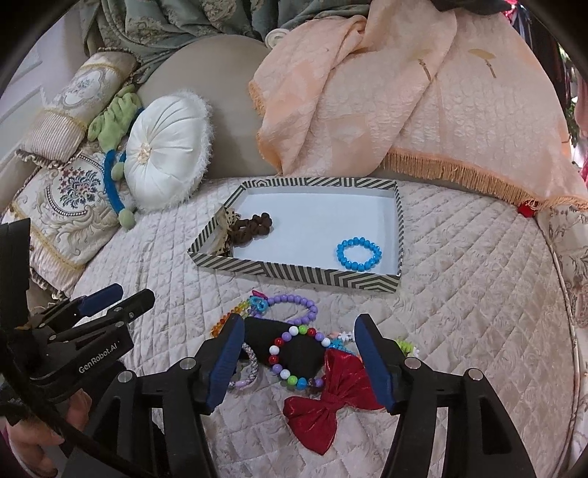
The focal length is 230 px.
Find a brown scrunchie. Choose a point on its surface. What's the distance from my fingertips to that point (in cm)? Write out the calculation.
Where the fingertips would meet: pixel (297, 323), depth ≈ 12.9 cm
Brown scrunchie: pixel (243, 229), depth ≈ 38.4 cm
Forward = object depth − fingertip depth = 38.4 − 12.9 = 25.5 cm
Right of the fingertips ≈ -9.1 cm
Down from the fingertips ≈ -9.0 cm
Distance = √(forward² + right² + down²) = √(25.5² + (-9.1)² + (-9.0)²) = 28.5 cm
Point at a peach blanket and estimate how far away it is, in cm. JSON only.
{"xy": [427, 93], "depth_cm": 28.5}
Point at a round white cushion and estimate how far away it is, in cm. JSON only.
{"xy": [168, 146], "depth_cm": 47.8}
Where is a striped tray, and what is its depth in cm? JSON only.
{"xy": [384, 282], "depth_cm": 25.4}
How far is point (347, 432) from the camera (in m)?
0.164
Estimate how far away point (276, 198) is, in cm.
46.2
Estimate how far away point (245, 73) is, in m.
0.432
